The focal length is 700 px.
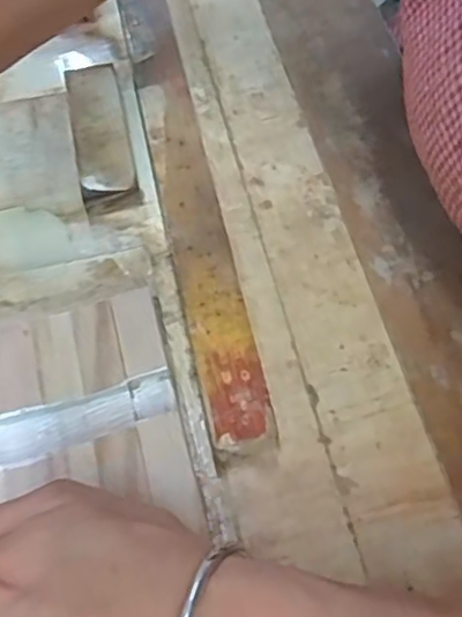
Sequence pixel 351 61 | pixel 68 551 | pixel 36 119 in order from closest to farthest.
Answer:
1. pixel 68 551
2. pixel 36 119
3. pixel 351 61

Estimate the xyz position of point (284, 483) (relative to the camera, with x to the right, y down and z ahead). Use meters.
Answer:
(0.023, 0.074, 0.313)

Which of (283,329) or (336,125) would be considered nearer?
(283,329)

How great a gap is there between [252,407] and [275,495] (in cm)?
3.8

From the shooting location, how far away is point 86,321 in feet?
1.001

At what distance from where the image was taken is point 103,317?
0.307m

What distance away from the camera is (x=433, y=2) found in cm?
26.2

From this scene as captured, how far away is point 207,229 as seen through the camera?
0.347 m

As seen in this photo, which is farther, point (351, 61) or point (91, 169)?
point (351, 61)

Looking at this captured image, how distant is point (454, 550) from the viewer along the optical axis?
0.302 meters

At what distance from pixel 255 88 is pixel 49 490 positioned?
259mm

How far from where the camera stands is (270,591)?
0.732ft

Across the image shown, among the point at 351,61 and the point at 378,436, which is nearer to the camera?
the point at 378,436

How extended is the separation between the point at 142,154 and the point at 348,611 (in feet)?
0.844

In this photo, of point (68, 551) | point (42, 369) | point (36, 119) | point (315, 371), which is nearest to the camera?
point (68, 551)

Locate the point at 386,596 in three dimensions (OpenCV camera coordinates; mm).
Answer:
(47, 86, 225)

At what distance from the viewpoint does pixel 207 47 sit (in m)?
0.424

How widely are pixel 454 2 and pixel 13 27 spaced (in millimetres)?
162

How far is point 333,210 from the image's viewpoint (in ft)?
1.219

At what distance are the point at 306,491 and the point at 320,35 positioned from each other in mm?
304

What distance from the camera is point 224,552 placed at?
0.236 m

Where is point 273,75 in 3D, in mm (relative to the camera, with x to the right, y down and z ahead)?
(26, -142, 410)

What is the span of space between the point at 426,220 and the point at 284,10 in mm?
189
